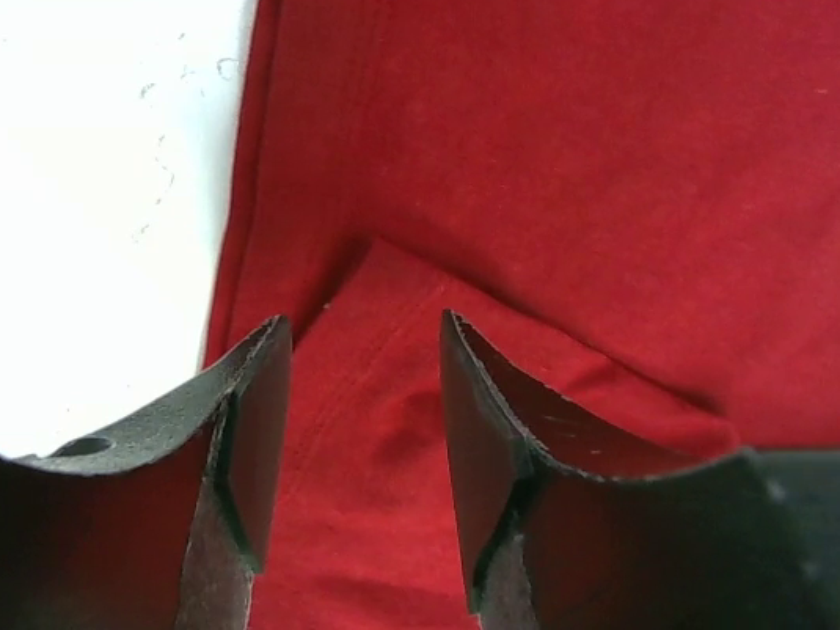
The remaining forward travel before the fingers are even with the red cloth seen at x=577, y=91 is 2.1 inches.
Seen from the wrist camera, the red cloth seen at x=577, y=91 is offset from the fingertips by 2.2 inches to the right.
